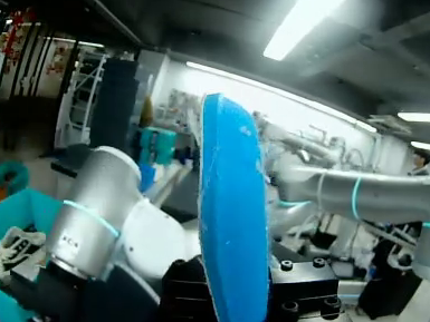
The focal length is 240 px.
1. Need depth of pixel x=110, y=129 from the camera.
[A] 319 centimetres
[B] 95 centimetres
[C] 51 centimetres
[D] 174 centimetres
D
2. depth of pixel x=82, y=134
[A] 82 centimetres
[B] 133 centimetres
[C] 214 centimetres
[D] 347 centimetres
D
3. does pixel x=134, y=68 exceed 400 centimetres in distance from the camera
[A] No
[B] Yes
A
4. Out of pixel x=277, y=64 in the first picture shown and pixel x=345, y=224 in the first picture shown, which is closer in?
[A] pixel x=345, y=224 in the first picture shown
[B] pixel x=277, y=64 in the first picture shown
A
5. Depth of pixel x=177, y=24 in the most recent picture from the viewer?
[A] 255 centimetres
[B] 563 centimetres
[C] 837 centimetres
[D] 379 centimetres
D
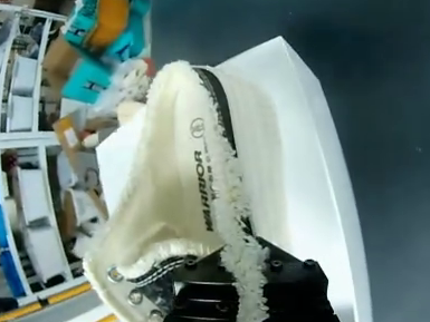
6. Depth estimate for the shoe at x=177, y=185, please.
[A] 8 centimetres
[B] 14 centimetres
B
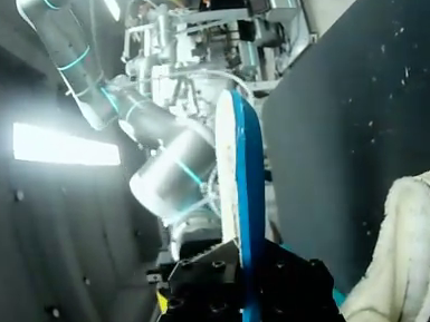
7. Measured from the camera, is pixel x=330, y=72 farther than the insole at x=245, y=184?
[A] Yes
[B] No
A
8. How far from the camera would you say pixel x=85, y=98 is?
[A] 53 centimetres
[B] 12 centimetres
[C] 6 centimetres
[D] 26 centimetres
A
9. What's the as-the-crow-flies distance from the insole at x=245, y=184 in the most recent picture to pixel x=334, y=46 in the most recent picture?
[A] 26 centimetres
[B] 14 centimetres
A
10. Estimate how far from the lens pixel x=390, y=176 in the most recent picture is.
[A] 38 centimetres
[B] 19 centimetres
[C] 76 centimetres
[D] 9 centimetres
B
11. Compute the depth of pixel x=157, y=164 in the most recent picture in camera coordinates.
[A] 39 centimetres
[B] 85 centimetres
A
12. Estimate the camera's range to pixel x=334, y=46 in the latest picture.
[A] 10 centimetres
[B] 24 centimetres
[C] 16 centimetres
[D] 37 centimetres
B
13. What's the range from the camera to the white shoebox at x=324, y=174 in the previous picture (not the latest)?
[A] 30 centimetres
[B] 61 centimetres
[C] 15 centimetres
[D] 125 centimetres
C
